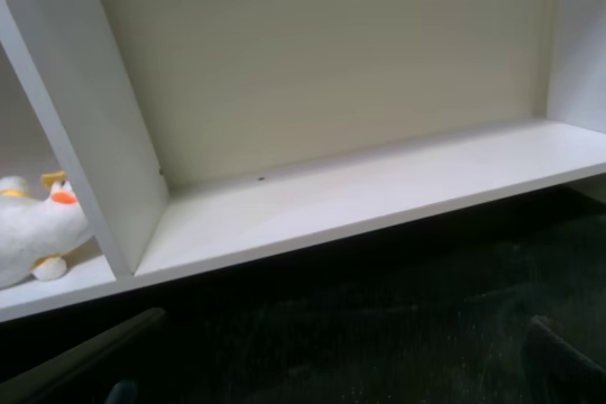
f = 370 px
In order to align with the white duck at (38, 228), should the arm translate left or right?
Hmm, left.
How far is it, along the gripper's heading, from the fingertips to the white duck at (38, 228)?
Close to 0.151 m.
